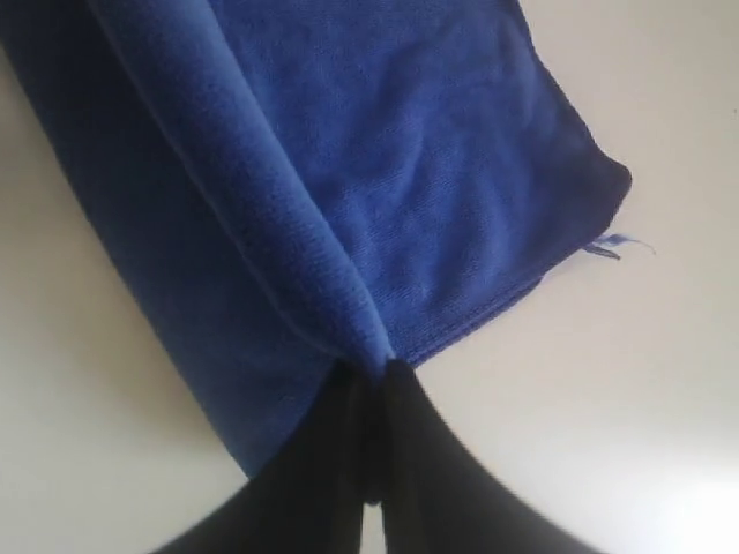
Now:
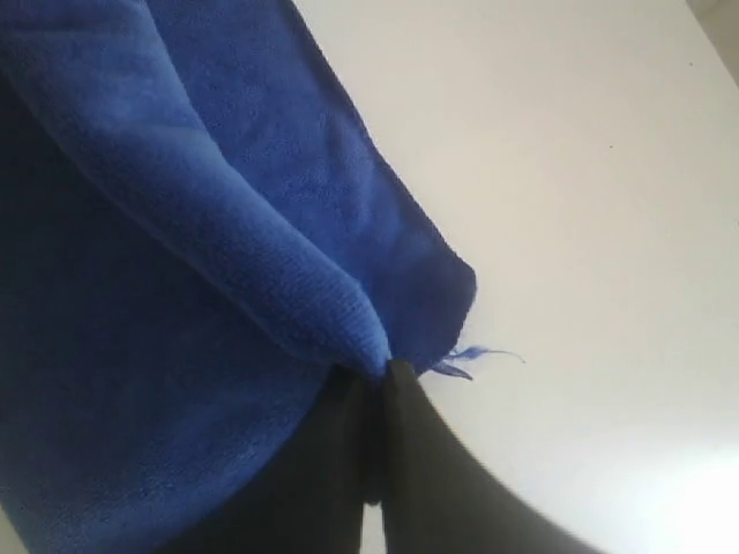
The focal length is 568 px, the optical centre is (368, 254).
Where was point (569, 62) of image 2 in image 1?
[710, 23]
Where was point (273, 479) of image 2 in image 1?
on the gripper
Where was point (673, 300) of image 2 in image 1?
out of view
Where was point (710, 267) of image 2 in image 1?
out of view
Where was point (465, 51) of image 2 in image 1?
out of view
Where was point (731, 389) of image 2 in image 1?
out of view
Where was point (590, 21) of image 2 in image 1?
out of view
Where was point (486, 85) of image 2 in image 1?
[639, 25]
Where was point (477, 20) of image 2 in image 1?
out of view
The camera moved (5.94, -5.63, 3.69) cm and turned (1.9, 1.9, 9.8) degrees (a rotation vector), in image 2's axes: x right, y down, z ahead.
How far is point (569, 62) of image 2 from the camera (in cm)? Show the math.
Match in image 1: (710, 23)
Lens distortion: small
With the camera's turn undone = (710, 23) rotated by (-1.9, -1.9, -9.8) degrees = (639, -3)
Shift in x = 639 - 569 = 70 px
Pixels from centre = 639 - 368 = 271 px
Depth = (focal length · move right - pixels from centre · move ahead) / shift = (568 · 5.94 - 271 · 3.69) / 70 = (3373.92 - 999.99) / 70 = 2373.93 / 70 = 33.9 cm
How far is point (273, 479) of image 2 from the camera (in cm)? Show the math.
Match in image 1: it moves with the camera, so can't triangulate
Depth ≈ 7.4 cm
